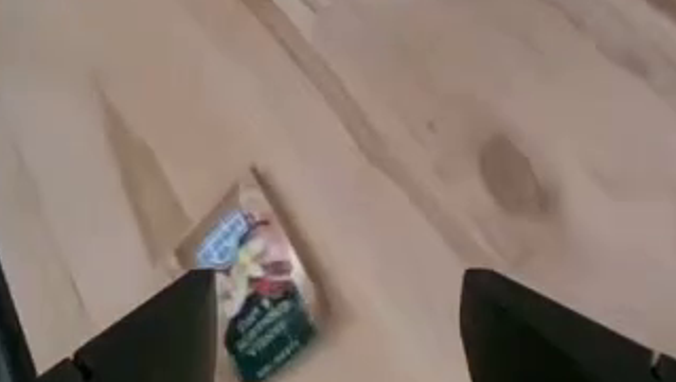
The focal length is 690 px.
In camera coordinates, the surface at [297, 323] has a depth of 0.26 meters.
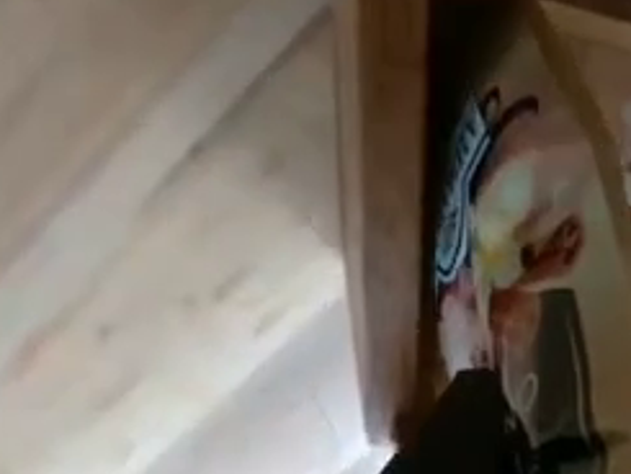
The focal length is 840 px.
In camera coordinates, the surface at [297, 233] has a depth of 0.17 meters.
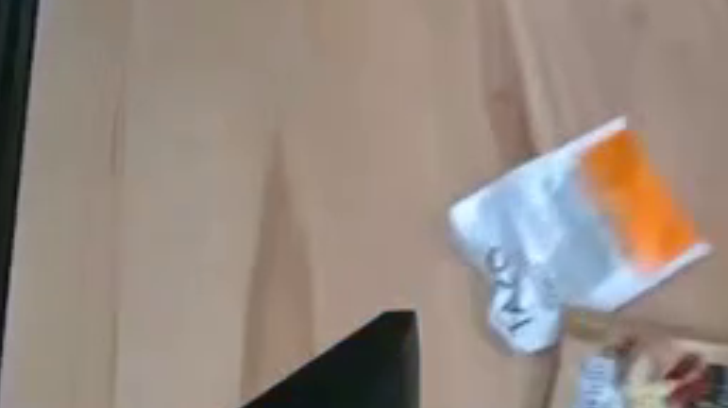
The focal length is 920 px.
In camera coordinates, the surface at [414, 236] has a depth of 0.35 meters.
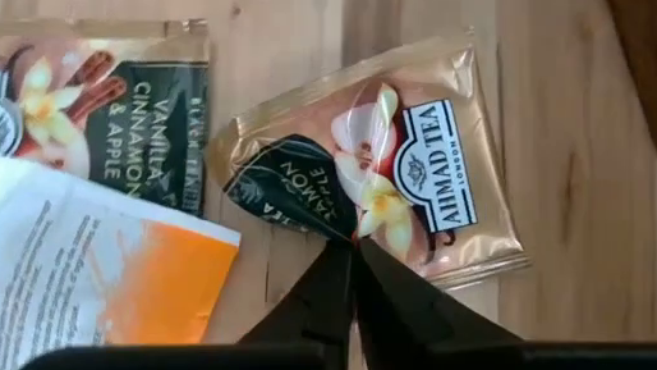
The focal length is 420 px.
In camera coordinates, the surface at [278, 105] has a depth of 0.10 meters.
